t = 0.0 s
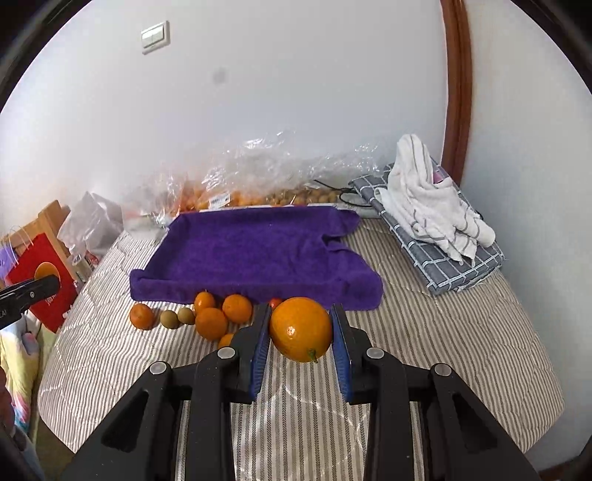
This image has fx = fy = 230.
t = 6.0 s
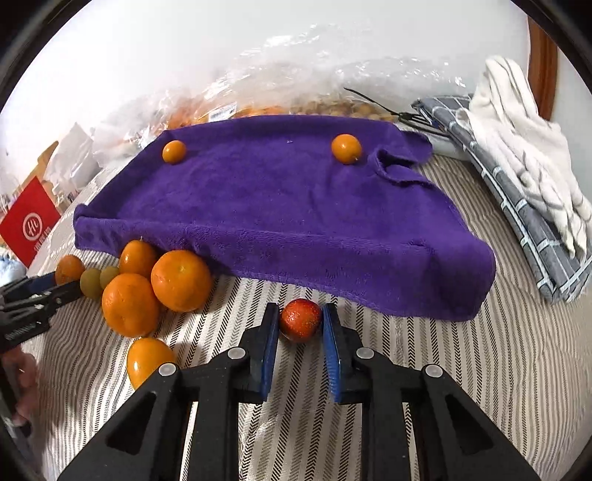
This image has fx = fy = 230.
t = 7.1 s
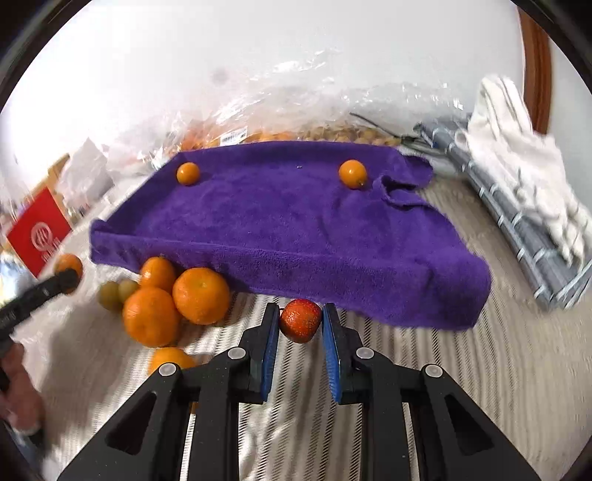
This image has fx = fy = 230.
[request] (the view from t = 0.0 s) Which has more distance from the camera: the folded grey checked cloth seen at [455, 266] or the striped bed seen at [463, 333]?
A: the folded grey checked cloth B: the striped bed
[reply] A
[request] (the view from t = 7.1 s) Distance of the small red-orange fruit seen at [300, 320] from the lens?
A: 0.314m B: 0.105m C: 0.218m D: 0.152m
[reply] B
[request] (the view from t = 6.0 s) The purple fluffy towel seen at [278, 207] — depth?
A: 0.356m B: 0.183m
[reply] B
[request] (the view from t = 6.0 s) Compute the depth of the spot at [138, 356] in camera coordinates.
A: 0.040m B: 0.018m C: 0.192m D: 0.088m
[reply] D
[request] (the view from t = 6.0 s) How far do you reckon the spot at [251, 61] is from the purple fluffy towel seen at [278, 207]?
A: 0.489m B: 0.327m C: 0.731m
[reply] B
